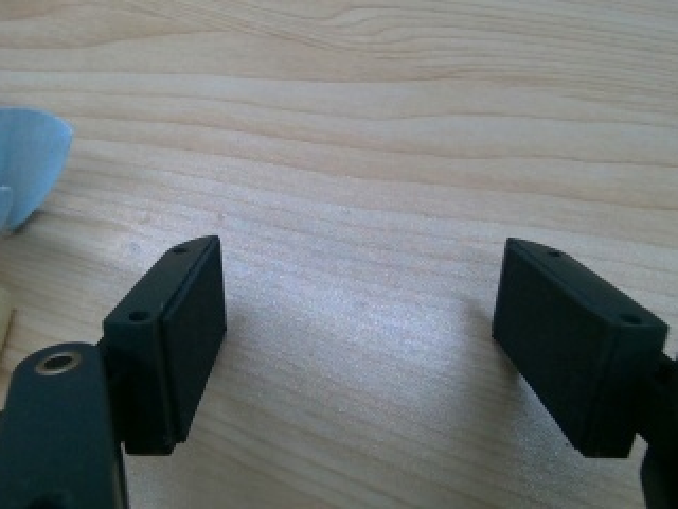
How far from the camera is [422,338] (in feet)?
0.345

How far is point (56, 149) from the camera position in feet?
0.346

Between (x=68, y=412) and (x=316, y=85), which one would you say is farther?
(x=316, y=85)

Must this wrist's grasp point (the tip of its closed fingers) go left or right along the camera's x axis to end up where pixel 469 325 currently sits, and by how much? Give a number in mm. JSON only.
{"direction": "right", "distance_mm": 25}

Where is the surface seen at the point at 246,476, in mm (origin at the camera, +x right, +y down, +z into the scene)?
(-18, 44, 90)

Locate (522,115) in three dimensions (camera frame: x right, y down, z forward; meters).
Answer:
(0.055, -0.042, 0.141)

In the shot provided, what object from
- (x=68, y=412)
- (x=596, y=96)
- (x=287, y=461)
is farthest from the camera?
(x=596, y=96)

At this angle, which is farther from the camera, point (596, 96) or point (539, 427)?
point (596, 96)

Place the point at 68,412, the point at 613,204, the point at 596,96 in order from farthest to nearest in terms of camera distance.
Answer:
the point at 596,96, the point at 613,204, the point at 68,412

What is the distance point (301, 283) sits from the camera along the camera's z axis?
0.111 m

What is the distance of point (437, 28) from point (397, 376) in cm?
12.2

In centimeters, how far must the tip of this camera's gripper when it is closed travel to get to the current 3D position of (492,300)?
3.2

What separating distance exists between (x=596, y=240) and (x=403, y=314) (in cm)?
5.5

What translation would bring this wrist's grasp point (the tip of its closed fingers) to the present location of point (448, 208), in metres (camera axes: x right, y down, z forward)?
(0.024, -0.018, 0.010)

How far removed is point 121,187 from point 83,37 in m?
0.069

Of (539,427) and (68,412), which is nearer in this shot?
(68,412)

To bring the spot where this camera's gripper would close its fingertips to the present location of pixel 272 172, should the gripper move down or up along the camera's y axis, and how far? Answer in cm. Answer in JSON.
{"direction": "up", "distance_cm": 2.9}

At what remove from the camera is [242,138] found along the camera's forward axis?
13.2 centimetres

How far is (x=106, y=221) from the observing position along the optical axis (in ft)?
0.385

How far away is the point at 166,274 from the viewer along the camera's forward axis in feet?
0.250

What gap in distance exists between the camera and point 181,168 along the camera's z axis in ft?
0.415

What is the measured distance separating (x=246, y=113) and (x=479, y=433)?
0.106m

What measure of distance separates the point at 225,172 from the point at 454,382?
80 millimetres

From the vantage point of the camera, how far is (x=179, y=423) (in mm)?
69

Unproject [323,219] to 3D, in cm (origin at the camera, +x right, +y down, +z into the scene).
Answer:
(-0.4, -0.9, 12.0)

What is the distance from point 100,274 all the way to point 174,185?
0.030 m

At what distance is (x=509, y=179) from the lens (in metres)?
0.128
